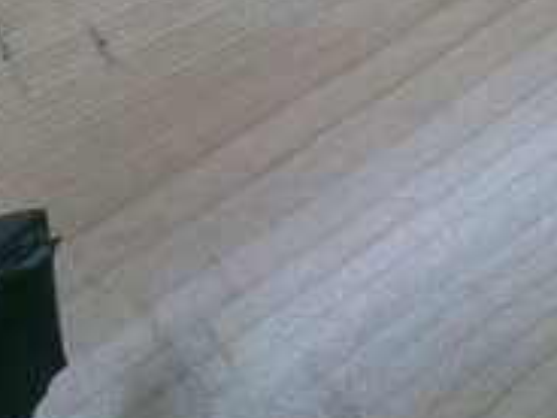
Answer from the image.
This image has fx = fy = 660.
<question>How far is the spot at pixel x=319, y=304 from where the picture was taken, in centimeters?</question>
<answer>12.7</answer>
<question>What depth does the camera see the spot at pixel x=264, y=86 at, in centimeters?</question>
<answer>15.0</answer>
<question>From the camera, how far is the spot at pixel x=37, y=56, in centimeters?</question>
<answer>15.8</answer>
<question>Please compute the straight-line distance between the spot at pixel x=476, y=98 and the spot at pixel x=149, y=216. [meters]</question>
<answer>0.076</answer>
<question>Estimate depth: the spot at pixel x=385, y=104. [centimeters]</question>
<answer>14.6</answer>
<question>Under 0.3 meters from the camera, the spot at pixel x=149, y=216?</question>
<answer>Yes.</answer>
